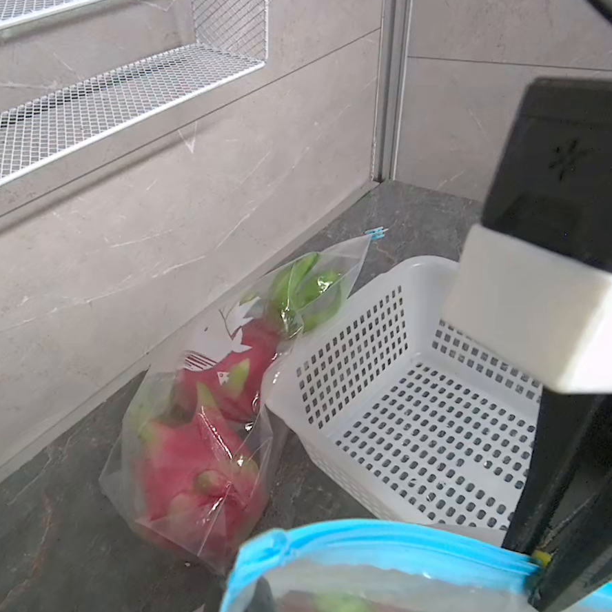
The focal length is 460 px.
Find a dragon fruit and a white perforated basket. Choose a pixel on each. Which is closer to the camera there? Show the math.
Dragon fruit: at (205, 495), depth: about 33.6 cm
White perforated basket: at (412, 415), depth: about 48.9 cm
Compare the depths: 33.6 < 48.9
Closer: dragon fruit
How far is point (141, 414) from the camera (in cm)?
40.1
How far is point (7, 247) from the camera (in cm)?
45.2
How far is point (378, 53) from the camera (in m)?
0.78
